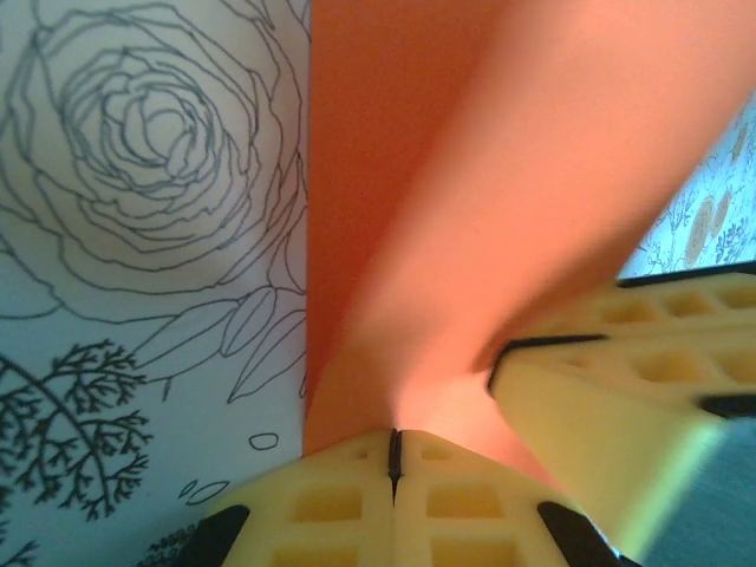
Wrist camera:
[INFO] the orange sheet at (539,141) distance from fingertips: 71 millimeters
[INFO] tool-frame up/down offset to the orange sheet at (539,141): up by 57 millimeters
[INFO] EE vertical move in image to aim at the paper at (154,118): up
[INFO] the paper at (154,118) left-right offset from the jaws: left by 26 millimeters
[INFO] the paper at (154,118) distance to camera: 48 millimeters
